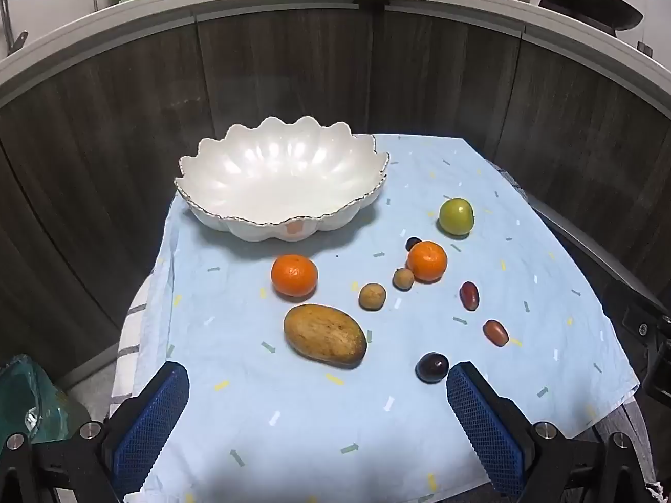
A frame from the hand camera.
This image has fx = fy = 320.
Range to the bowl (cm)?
46.7 cm
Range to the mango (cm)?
25.6 cm
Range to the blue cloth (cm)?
24.1 cm
